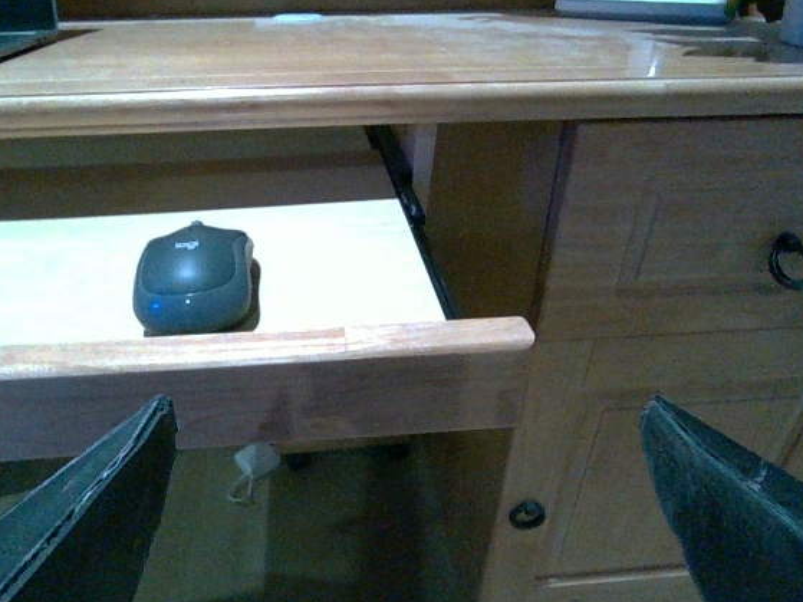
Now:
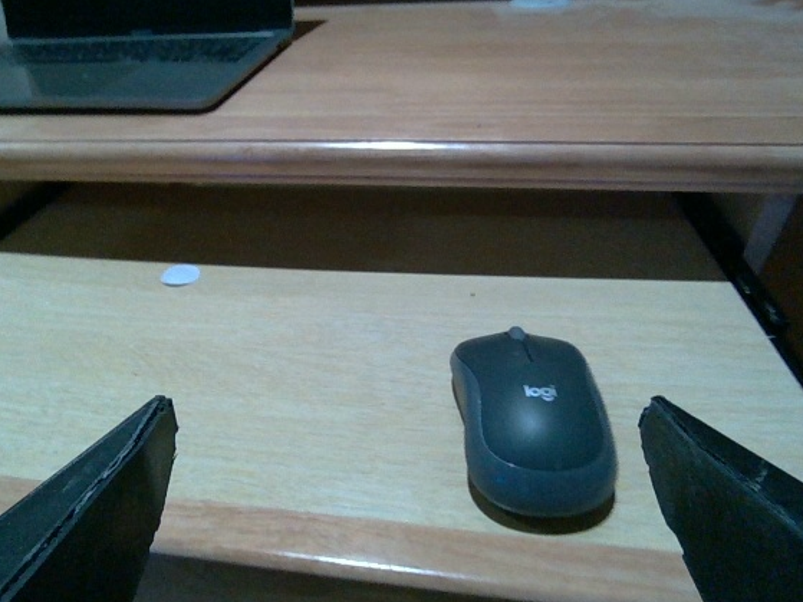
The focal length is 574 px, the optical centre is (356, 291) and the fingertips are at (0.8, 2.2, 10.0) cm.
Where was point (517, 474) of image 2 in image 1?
[162, 301]
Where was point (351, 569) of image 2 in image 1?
[11, 373]
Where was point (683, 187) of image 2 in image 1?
[343, 121]
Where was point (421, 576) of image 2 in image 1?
[66, 368]
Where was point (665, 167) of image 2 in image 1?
[324, 104]
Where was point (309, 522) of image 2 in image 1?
out of view
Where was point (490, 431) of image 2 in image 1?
[146, 277]
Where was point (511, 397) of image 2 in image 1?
[164, 253]
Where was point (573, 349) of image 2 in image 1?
[241, 233]
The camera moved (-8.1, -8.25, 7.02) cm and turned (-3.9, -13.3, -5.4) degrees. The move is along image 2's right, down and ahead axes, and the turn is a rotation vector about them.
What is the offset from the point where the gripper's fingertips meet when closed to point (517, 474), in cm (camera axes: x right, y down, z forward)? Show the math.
In image 1: (162, 301)
Lens distortion: small
With the camera's turn undone = (162, 301) rotated by (3.9, 13.3, 5.4) degrees = (303, 251)
Parallax in y = 251 − 474 = -223 px
Pixels from centre = 251 − 291 = -40 px
Depth = (focal length × move down − pixels from centre × move ahead) / parallax = (574 × (-8.25) − (-40) × 7.02) / (-223) = (-4735.5 − (-280.8)) / (-223) = -4454.7 / (-223) = 20.0 cm
Right of the camera = (x − centre x) × depth / focal length = (517 − 356) × 20.0 / 574 = 5.6 cm
Down from the camera = (y − centre y) × depth / focal length = (474 − 291) × 20.0 / 574 = 6.4 cm
From the fingertips = (right, down, depth) − fingertips = (5.6, 6.4, 20.0) − (0.8, 2.2, 10.0) = (4.8, 4.2, 10.0) cm
Is that point where the fingertips would close? no
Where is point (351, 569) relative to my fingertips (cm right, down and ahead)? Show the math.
In image 1: (11, 373)
Lens distortion: small
With the camera's turn undone = (11, 373) rotated by (3.9, 13.3, 5.4) degrees = (170, 304)
Parallax in y = 304 − 569 = -265 px
Pixels from centre = 304 − 291 = 13 px
Depth = (focal length × move down − pixels from centre × move ahead) / parallax = (574 × (-8.25) − 13 × 7.02) / (-265) = (-4735.5 − 91.26) / (-265) = -4826.76 / (-265) = 18.2 cm
Right of the camera = (x − centre x) × depth / focal length = (351 − 356) × 18.2 / 574 = -0.2 cm
Down from the camera = (y − centre y) × depth / focal length = (569 − 291) × 18.2 / 574 = 8.8 cm
From the fingertips = (right, down, depth) − fingertips = (-0.2, 8.8, 18.2) − (0.8, 2.2, 10.0) = (-1.0, 6.6, 8.2) cm
Is that point where the fingertips would close? no
